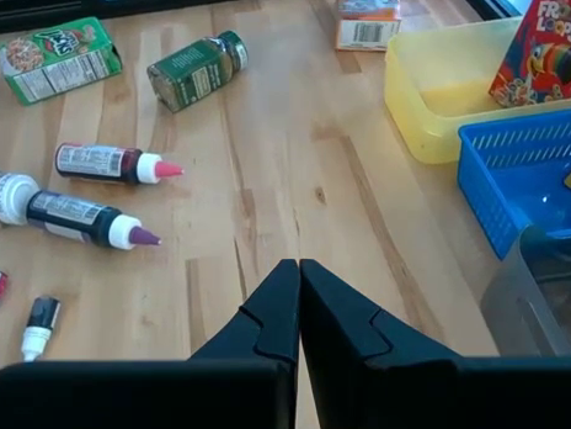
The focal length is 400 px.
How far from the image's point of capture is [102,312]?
309mm

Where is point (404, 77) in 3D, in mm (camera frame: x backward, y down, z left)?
(-373, -127, -109)

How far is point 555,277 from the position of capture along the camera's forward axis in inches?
12.69

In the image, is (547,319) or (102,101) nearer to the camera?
(547,319)

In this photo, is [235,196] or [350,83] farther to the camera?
[350,83]

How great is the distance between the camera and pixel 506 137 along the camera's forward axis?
1.160 ft

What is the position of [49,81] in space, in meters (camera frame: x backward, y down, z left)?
(-0.443, -0.152, 0.271)

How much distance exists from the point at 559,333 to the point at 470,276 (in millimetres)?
105

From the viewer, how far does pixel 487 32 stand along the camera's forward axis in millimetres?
413

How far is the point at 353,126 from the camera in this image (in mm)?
422

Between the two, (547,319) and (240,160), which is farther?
(240,160)

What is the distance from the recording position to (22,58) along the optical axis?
43.2 cm

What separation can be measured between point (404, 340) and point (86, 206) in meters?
0.322

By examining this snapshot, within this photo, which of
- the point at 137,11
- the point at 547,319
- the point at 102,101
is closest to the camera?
the point at 547,319

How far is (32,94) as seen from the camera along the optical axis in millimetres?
442

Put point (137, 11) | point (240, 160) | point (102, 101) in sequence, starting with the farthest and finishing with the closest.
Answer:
point (137, 11), point (102, 101), point (240, 160)

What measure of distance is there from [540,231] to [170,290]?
0.883 feet

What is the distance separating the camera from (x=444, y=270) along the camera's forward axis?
32.8 centimetres

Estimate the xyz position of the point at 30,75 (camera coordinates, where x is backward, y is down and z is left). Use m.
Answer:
(-0.427, -0.154, 0.284)

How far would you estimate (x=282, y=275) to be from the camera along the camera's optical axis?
0.308ft

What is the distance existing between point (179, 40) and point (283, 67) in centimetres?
15.3

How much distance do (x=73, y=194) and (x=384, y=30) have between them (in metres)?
0.382

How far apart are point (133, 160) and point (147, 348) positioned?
0.544 ft
